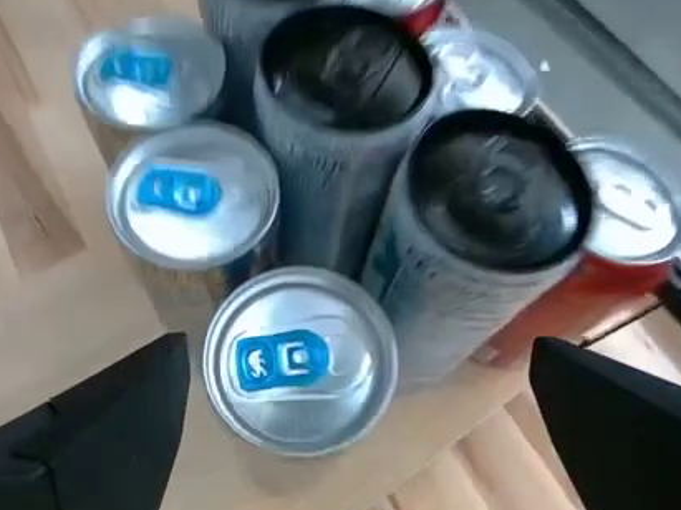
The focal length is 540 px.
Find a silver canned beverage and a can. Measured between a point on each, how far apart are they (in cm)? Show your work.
Silver canned beverage: at (343, 88), depth ≈ 16.1 cm
Can: at (300, 351), depth ≈ 14.4 cm
Offset in the image plane ≈ 7.7 cm
Depth offset = 16.1 − 14.4 = 1.7 cm
Total distance = √(offset in the image plane² + depth offset²) = √(7.7² + 1.7²) = 7.9 cm
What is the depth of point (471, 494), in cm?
30.2
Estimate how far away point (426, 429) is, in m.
0.272
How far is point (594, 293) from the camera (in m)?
0.196
